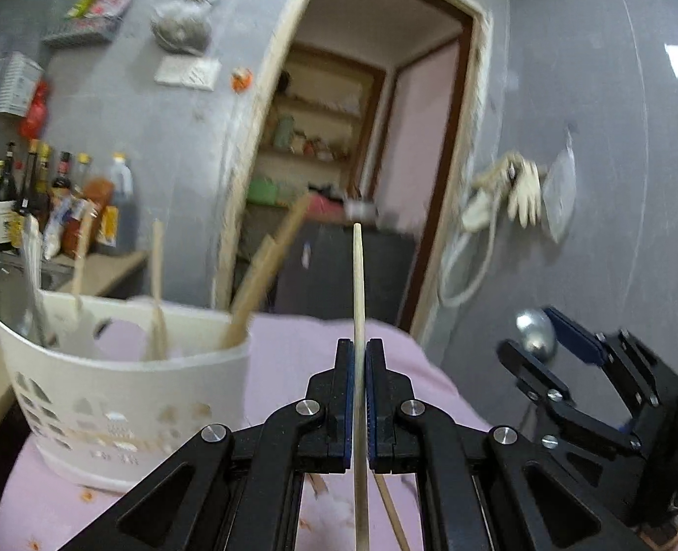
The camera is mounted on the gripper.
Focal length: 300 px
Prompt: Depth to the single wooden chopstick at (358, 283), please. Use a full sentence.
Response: The single wooden chopstick at (358, 283) lies at roughly 13.9 cm from the camera.

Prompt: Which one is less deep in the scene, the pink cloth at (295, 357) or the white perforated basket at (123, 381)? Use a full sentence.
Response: Measured from the camera, the closer of the pink cloth at (295, 357) and the white perforated basket at (123, 381) is the white perforated basket.

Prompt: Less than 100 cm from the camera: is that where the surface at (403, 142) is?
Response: nope

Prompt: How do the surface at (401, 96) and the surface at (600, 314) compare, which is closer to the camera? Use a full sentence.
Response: Checking the surface at (401, 96) against the surface at (600, 314), the one with less depth is the surface at (600, 314).

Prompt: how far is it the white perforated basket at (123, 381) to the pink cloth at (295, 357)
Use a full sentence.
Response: The white perforated basket at (123, 381) and the pink cloth at (295, 357) sit about 28.8 cm from each other.

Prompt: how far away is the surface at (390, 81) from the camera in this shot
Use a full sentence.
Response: The surface at (390, 81) sits 187.3 cm from the camera.

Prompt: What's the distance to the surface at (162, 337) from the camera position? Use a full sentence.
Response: Looking through the camera, the surface at (162, 337) is about 17.9 cm away.

